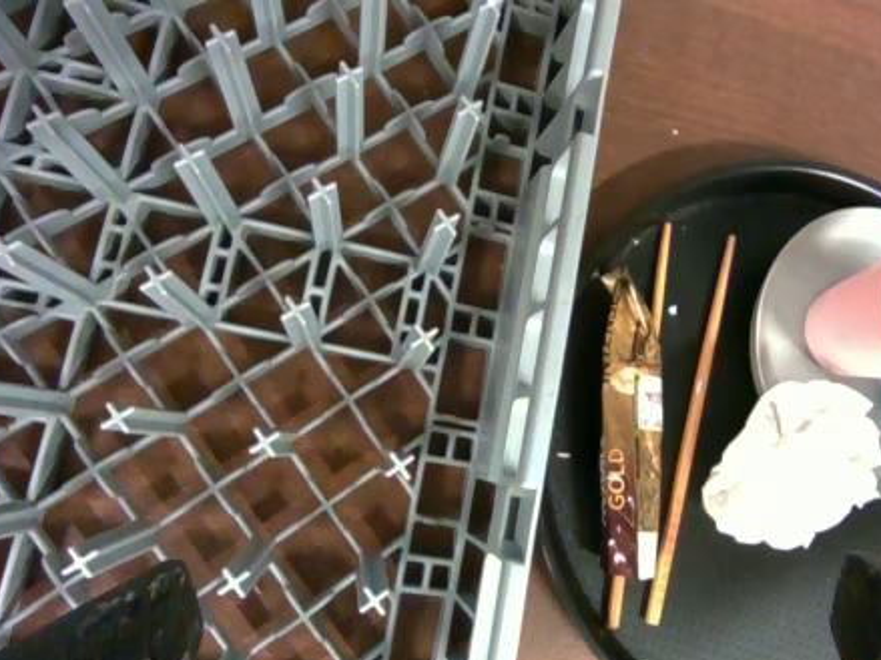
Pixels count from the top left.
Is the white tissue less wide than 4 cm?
no
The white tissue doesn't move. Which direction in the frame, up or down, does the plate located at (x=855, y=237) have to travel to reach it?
down
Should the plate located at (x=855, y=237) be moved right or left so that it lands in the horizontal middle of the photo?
left
